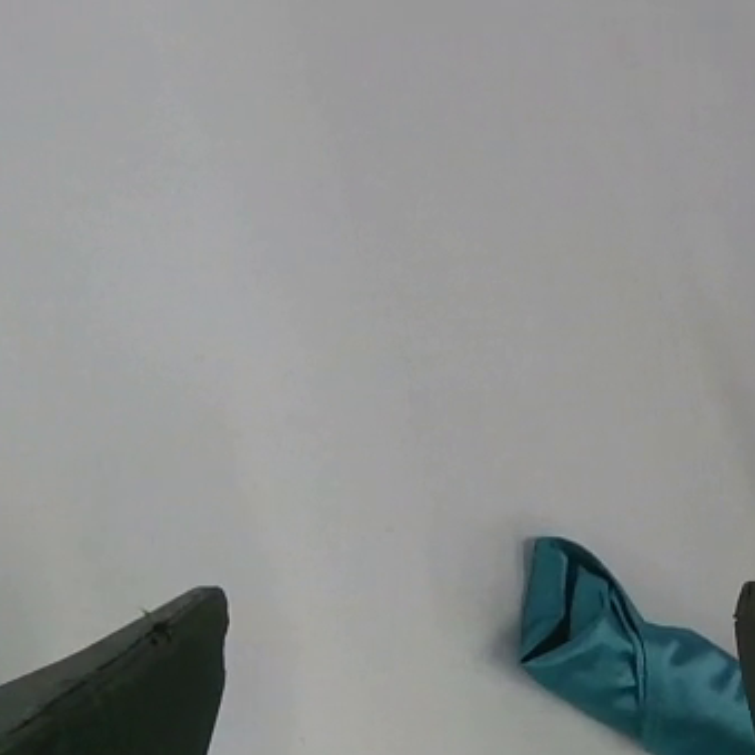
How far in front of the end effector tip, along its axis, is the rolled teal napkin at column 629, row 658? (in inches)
About 3.9 in.
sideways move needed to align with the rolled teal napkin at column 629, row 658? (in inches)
2.3 in to the right.
